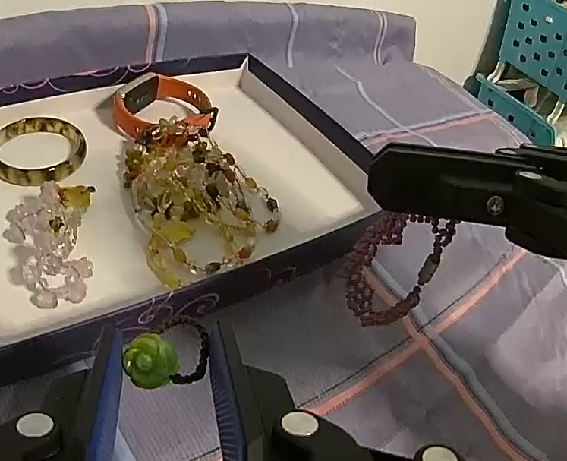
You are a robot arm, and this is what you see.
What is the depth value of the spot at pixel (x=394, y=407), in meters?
Its depth is about 0.212 m.
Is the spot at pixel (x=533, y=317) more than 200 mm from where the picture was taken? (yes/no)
yes
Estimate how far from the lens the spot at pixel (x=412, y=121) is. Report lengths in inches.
Maybe 17.1 in.
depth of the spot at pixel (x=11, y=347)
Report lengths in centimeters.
Estimated at 14.2 cm.
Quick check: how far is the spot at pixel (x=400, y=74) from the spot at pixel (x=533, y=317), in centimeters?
~32.8 cm
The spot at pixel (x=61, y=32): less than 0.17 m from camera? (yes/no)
no
